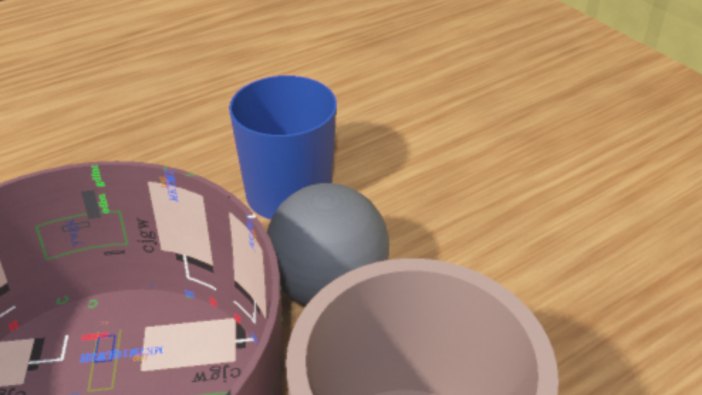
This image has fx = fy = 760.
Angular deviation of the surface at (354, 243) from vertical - 41°
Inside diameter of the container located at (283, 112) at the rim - 39 mm
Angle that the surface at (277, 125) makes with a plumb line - 4°
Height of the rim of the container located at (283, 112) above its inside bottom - 38 mm
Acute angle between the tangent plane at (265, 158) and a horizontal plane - 87°
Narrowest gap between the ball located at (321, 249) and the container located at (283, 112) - 14 mm
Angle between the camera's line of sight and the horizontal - 42°
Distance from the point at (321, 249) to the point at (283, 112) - 89 mm
